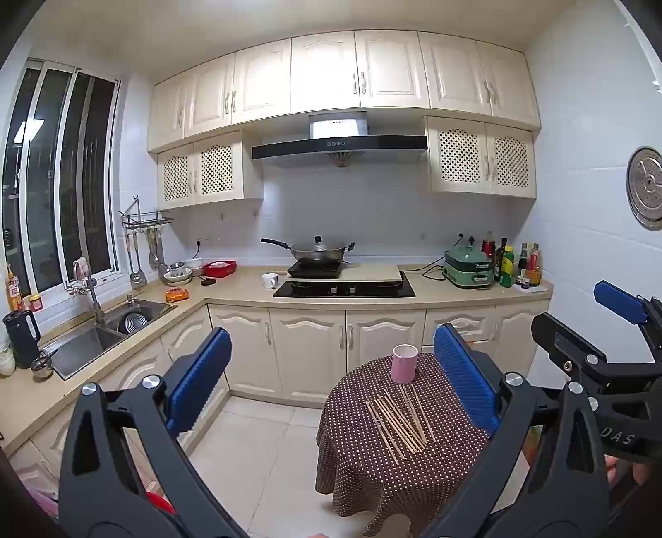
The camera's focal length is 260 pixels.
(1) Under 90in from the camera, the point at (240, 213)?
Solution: yes
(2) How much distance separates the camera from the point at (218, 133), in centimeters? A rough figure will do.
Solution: Somewhere near 134cm.
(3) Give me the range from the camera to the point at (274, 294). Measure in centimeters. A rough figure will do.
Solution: That's 135cm.
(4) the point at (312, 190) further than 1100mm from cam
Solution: yes
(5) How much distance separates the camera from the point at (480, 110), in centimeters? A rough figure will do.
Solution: 104cm, roughly.
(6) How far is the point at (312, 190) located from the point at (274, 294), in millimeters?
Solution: They're about 754mm apart.
